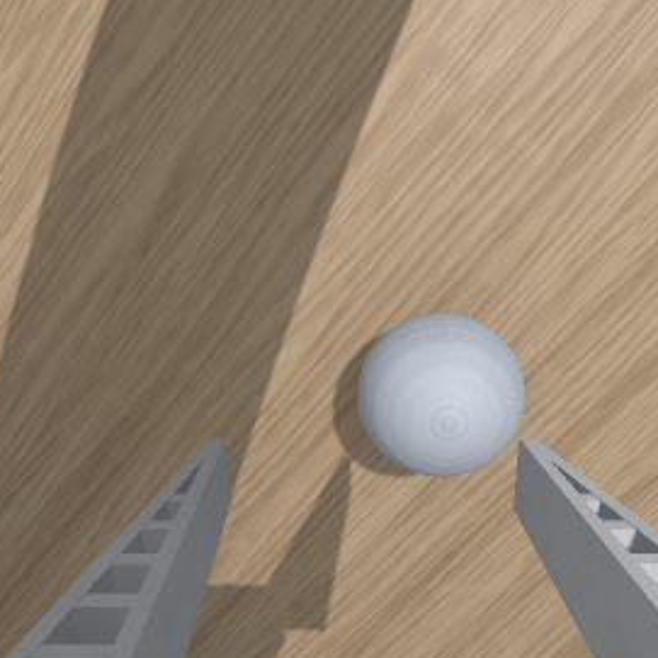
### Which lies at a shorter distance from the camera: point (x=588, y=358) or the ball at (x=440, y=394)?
The closer one is the ball at (x=440, y=394).

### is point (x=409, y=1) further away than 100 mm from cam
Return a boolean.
true

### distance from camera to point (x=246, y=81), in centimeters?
Maybe 26.1 cm.

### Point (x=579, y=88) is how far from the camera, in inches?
I'd estimate 9.9 in.

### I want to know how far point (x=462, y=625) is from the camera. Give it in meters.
Approximately 0.310 m.

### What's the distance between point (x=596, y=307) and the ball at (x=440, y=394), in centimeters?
Straight line: 10.1 cm.

